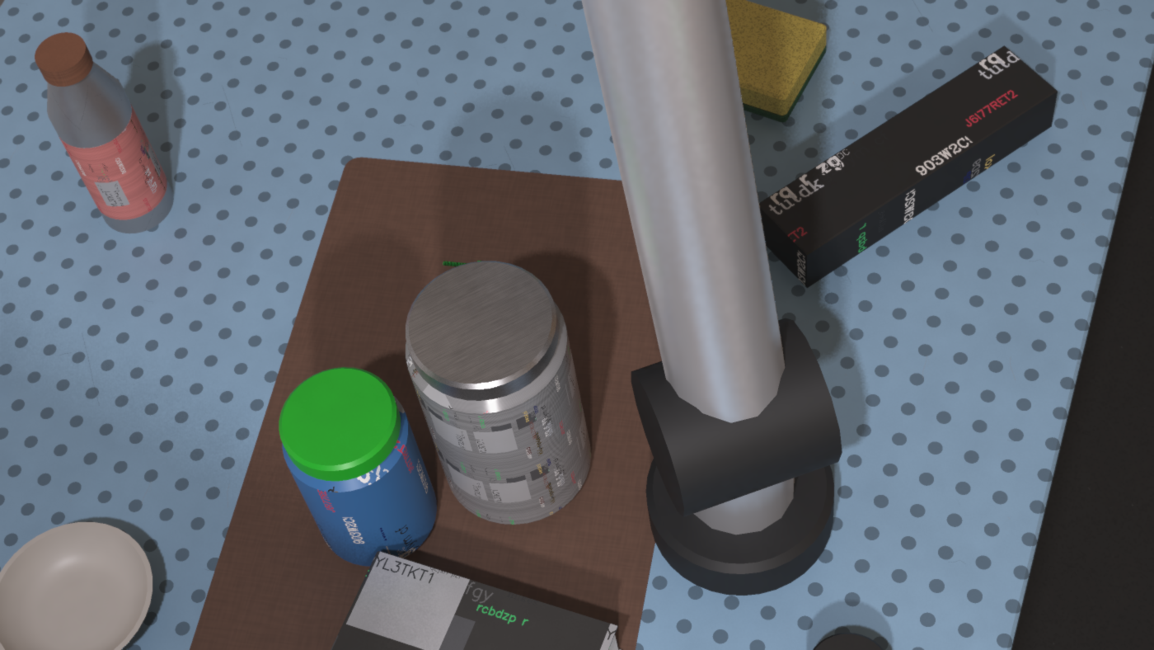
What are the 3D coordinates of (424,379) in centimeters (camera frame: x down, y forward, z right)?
(2.7, 92.0, -7.6)

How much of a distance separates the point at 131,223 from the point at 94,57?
0.16m

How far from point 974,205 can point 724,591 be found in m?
0.30

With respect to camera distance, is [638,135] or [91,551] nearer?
[638,135]

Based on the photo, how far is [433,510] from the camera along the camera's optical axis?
101.8 centimetres

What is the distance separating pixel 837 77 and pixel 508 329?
36.4cm

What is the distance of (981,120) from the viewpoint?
1098 mm

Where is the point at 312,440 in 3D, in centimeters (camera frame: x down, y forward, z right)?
(5.9, 93.4, -13.5)

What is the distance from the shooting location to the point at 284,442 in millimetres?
936

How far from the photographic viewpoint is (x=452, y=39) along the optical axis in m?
1.23

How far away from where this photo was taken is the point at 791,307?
108.3 cm

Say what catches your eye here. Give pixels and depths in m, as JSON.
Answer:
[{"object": "bottle", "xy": [103, 136], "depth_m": 1.088}, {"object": "bowl", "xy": [74, 590], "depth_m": 1.027}]

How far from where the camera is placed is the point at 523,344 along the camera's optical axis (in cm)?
91.1

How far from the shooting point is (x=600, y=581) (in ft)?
3.28

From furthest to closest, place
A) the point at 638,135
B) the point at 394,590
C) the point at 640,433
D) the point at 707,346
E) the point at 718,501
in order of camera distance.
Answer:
the point at 640,433, the point at 394,590, the point at 718,501, the point at 707,346, the point at 638,135

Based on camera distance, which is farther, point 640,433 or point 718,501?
point 640,433

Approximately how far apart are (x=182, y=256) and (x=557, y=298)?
0.24m

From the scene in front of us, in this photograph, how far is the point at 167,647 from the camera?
1.01 m
